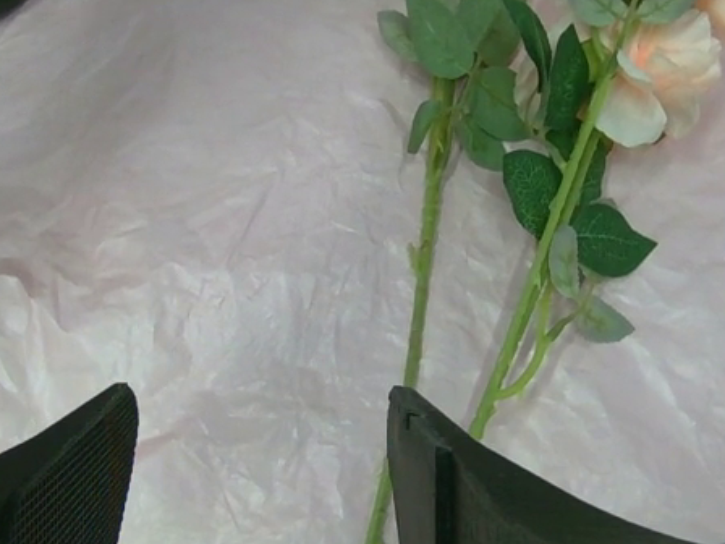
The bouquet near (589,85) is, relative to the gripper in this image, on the right.
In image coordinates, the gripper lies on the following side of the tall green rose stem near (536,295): left.
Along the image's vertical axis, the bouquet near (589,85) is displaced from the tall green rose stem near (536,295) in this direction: up.
